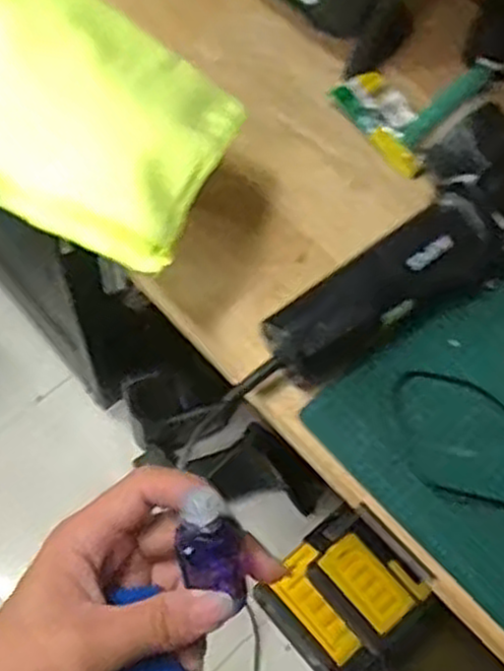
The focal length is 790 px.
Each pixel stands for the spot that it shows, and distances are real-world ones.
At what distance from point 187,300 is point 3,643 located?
0.422m

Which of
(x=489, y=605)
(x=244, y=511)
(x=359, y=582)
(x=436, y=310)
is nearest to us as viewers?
(x=489, y=605)

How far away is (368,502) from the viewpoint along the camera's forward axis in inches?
25.43

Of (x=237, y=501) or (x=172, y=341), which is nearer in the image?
(x=172, y=341)

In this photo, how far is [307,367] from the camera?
64.9cm

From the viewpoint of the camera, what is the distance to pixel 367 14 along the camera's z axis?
0.751 metres

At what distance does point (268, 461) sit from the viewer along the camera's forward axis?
1393 mm

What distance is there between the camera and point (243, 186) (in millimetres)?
734

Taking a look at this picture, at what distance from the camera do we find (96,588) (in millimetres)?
332

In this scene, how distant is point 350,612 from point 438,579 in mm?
597

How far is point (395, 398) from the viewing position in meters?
0.678

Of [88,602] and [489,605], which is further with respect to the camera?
[489,605]

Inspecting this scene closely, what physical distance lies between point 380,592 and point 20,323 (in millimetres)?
847

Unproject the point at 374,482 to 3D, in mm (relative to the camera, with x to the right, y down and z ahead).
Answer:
(100, 123, 656)

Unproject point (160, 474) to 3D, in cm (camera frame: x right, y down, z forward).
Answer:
(-4.1, 6.2, 34.6)

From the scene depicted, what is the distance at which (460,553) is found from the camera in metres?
0.637

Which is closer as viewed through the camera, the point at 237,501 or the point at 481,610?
the point at 481,610

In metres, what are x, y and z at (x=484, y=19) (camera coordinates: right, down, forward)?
(0.212, -0.289, 0.781)

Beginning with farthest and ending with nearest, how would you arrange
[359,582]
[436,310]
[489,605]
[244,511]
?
[244,511] > [359,582] > [436,310] > [489,605]

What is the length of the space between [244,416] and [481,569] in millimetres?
887

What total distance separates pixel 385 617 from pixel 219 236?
70.3cm

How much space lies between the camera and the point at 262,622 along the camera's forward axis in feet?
4.556

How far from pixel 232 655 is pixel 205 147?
3.400 feet
